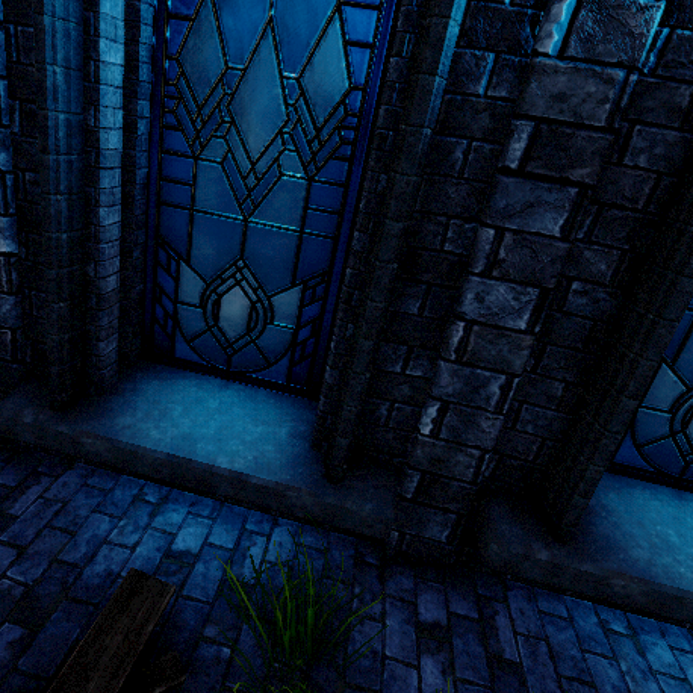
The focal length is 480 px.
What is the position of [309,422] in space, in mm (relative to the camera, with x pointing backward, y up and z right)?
(-3202, -495, -263)

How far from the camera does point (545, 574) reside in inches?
109

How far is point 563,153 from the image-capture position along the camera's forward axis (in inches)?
87.8

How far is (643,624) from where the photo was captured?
10.7 feet

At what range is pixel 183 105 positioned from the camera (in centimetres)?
269

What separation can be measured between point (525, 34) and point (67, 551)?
352 centimetres

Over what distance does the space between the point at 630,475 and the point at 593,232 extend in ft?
5.91

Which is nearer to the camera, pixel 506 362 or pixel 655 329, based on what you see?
pixel 655 329

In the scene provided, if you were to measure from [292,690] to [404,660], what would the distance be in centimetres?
71

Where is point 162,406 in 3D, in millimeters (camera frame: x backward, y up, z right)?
(-3044, -383, -1203)

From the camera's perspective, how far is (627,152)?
2272mm

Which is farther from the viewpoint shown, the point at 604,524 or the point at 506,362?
the point at 604,524

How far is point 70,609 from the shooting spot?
2.42 m

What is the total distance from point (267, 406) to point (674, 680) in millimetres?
2738

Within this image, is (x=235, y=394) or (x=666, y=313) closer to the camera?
(x=666, y=313)

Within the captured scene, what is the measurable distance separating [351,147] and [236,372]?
1674mm

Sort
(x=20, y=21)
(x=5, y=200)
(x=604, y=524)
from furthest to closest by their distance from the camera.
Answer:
1. (x=604, y=524)
2. (x=5, y=200)
3. (x=20, y=21)

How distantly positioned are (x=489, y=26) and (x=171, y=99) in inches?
68.3

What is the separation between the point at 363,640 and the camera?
2692 millimetres

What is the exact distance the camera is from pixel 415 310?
2.65 meters

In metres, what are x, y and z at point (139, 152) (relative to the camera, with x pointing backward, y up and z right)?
(-2.72, 1.17, -1.24)

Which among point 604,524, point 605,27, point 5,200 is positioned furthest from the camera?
point 604,524

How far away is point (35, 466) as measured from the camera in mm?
3188
